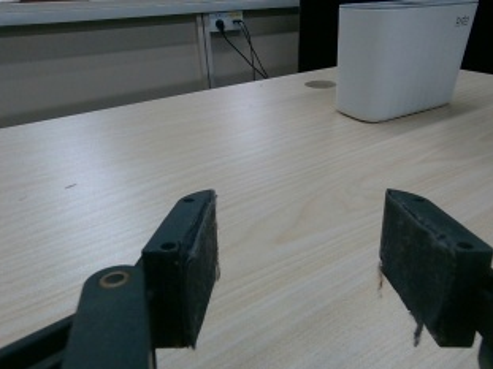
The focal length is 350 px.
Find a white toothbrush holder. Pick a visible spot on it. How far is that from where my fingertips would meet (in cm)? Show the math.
Where the fingertips would meet: at (302, 212), depth ≈ 11.4 cm
White toothbrush holder: at (400, 59), depth ≈ 33.5 cm
Forward = object depth - fingertip depth = 33.5 - 11.4 = 22.1 cm
Right of the fingertips ≈ 11.5 cm
Down from the fingertips ≈ -13.6 cm
Straight-line distance = √(forward² + right² + down²) = √(22.1² + 11.5² + (-13.6)²) = 28.4 cm
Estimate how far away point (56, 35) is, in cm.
131.8
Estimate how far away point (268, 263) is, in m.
0.19
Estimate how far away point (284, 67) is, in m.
1.85
